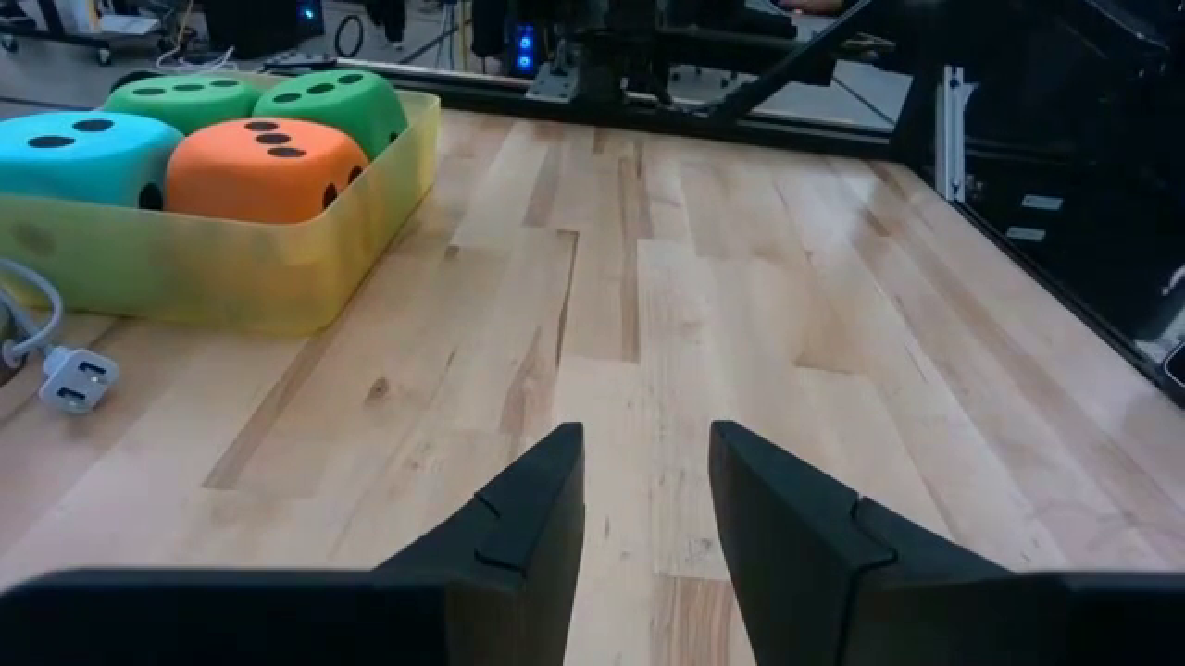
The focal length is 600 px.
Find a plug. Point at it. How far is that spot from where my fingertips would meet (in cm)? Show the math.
Where the fingertips would meet: pixel (653, 443), depth ≈ 11.0 cm
Plug: pixel (76, 378), depth ≈ 25.1 cm
Ahead = object depth − fingertip depth = 25.1 − 11.0 = 14.1 cm
Right of the fingertips ≈ -23.1 cm
Down from the fingertips ≈ -0.2 cm
Straight-line distance = √(ahead² + right² + down²) = √(14.1² + (-23.1)² + (-0.2)²) = 27.1 cm
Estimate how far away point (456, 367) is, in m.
0.30
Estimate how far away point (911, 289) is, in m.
0.43
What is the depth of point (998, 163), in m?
0.68
